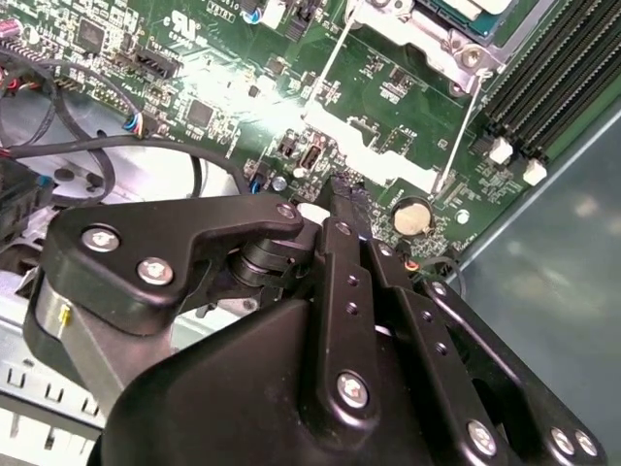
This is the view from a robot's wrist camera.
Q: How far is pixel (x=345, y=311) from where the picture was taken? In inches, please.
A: 3 in
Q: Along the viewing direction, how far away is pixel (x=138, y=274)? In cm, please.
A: 7 cm
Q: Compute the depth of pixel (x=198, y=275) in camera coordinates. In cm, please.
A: 10 cm
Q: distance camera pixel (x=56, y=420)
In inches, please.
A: 8 in
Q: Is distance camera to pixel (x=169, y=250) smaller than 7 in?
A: yep
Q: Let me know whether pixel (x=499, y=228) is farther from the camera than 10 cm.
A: yep
